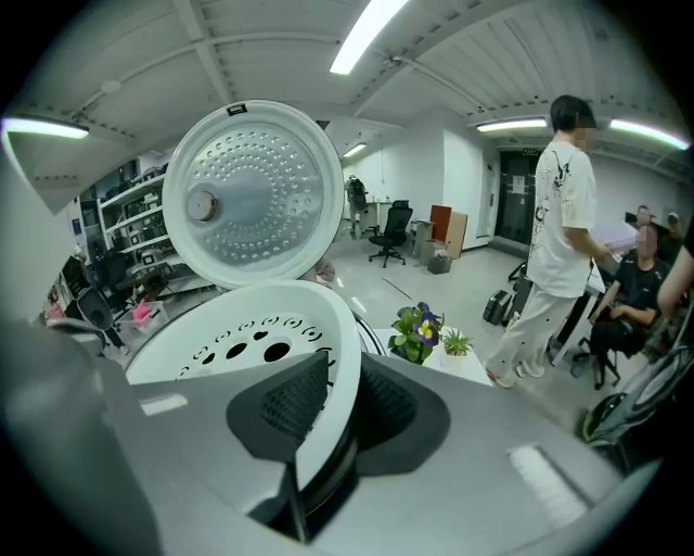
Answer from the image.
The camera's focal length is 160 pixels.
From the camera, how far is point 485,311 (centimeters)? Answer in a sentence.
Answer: The distance between the lens and point 485,311 is 134.5cm.
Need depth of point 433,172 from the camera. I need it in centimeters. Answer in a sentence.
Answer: The range from the camera to point 433,172 is 248.4cm.
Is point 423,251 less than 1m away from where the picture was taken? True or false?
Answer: false
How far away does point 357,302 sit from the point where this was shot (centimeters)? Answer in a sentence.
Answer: The camera sees point 357,302 at a depth of 185.9cm.
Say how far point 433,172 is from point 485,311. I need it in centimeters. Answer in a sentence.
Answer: The distance separating point 433,172 and point 485,311 is roughly 250.0cm.
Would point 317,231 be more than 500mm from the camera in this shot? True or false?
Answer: false
